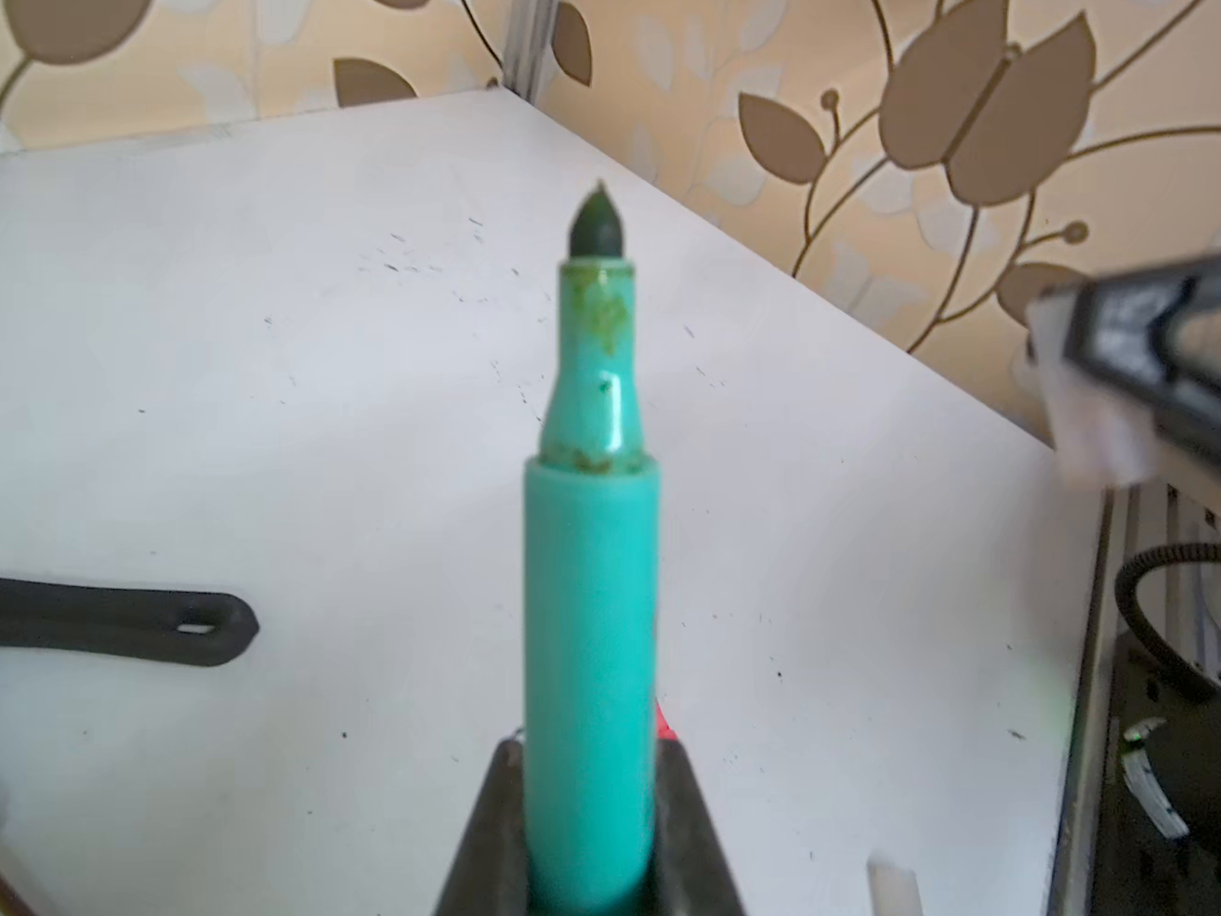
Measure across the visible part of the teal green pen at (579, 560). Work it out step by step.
Physical size: about 1.3 cm
Opposite edges: (524, 560), (656, 560)
Apparent size = 656 - 524 = 132 px
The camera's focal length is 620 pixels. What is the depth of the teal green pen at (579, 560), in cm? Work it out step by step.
Depth = focal length * physical size / apparent size = 620 * 1.3 / 132 = 6.1 cm
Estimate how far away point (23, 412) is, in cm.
29.4
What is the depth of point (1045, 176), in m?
0.500
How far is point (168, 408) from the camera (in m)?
0.316
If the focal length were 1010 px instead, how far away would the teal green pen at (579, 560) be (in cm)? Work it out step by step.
Depth = focal length * physical size / apparent size = 1010 * 1.3 / 132 = 9.9 cm
